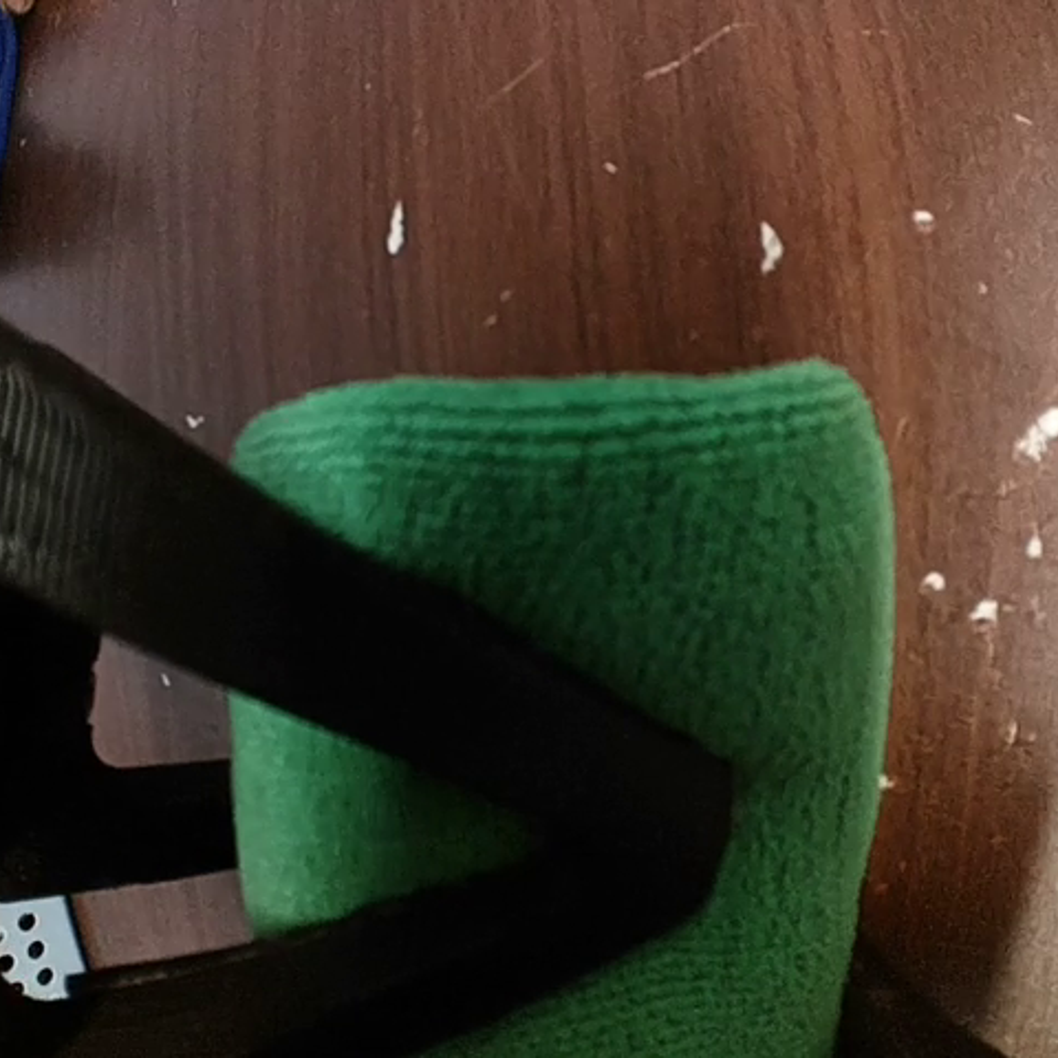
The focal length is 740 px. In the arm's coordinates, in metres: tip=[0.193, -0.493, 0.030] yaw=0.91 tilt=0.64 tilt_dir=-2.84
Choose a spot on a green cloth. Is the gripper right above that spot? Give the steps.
Green cloth: pixel (684, 534)
Where the gripper would land: (621, 882)
Error right in the picture ≈ 0.026 m
Error up in the picture ≈ 0.057 m
Picture right, in the arm's axes = (cos(yaw), sin(yaw)) = (cos(0.91), sin(0.91)) = (0.614, 0.790)
Picture up, in the arm's axes = (-sin(yaw), cos(yaw)) = (-0.790, 0.614)
Move = error right * picture right + error up * picture up = 0.026 * (0.614, 0.790) + 0.057 * (-0.790, 0.614) = (-0.029, 0.056) m
New position = tip + move = (0.193, -0.493) + (-0.029, 0.056) = (0.164, -0.437) m
Distance to move = sqrt((-0.029)^2 + 0.056^2) = 0.063 m
Lined up (within 0.02 m)? 0.063 >= 0.02, so no
